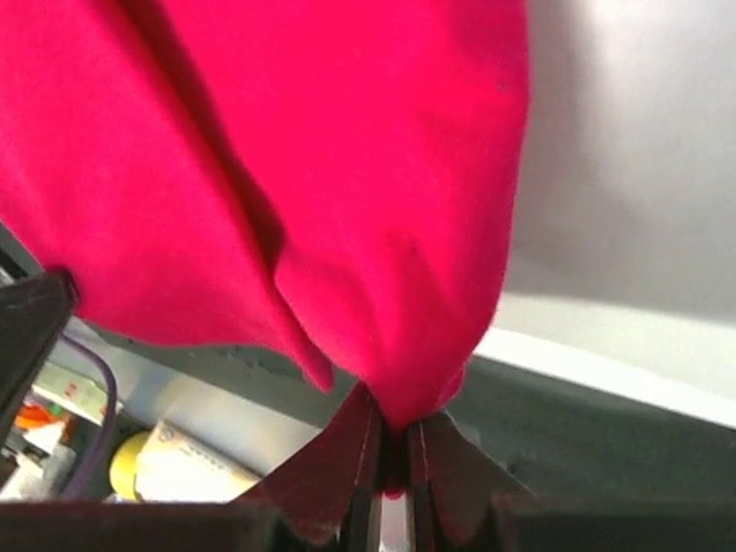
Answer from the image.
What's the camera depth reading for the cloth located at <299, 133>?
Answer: 12.8 centimetres
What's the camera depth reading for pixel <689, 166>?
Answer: 9.8 centimetres
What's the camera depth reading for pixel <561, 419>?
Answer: 19.7 centimetres
